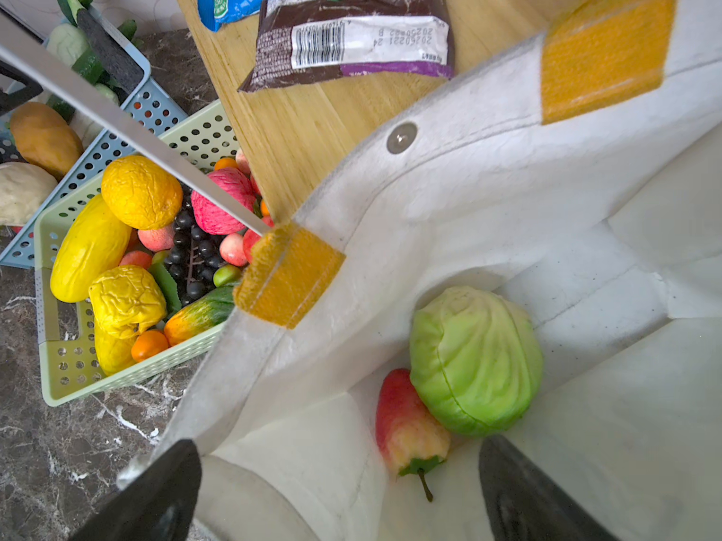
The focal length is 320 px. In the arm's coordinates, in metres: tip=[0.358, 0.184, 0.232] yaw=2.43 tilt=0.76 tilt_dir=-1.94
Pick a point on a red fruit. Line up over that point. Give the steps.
Red fruit: at (408, 423)
Going straight down, the gripper lands at: (402, 391)
Error right in the image ≈ 0.004 m
Error up in the image ≈ -0.020 m
Image right, in the arm's axes = (cos(yaw), sin(yaw)) = (cos(2.43), sin(2.43)) = (-0.757, 0.653)
Image up, in the arm's axes = (-sin(yaw), cos(yaw)) = (-0.653, -0.757)
Move = error right × image right + error up × image up = 0.004 × (-0.757, 0.653) + (-0.020) × (-0.653, -0.757) = (0.010, 0.018) m
New position = tip + move = (0.358, 0.184) + (0.010, 0.018) = (0.368, 0.202) m
Length of the move = √(0.010² + 0.018²) = 0.021 m
Lined up before moving (within 0.02 m)? 0.021 ≥ 0.02, so no
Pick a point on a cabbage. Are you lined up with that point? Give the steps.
Cabbage: at (474, 360)
Going straight down, the gripper lands at: (402, 391)
Error right in the image ≈ 0.052 m
Error up in the image ≈ 0.024 m
Image right, in the arm's axes = (cos(yaw), sin(yaw)) = (cos(2.43), sin(2.43)) = (-0.757, 0.653)
Image up, in the arm's axes = (-sin(yaw), cos(yaw)) = (-0.653, -0.757)
Move = error right × image right + error up × image up = 0.052 × (-0.757, 0.653) + 0.024 × (-0.653, -0.757) = (-0.055, 0.016) m
New position = tip + move = (0.358, 0.184) + (-0.055, 0.016) = (0.303, 0.200) m
Length of the move = √((-0.055)² + 0.016²) = 0.057 m
Lined up (within 0.02 m)? 0.057 ≥ 0.02, so no
